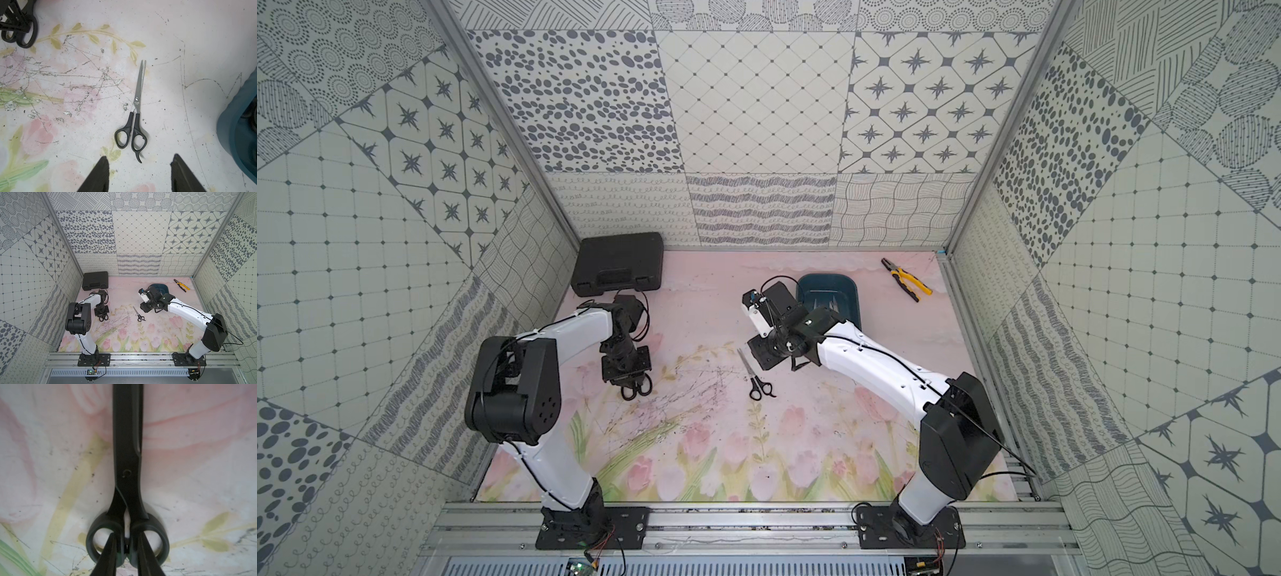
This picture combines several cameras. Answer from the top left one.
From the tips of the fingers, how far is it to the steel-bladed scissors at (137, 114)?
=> 14.6 centimeters
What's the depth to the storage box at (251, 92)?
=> 17.4 centimeters
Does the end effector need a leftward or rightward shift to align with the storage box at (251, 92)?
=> Right
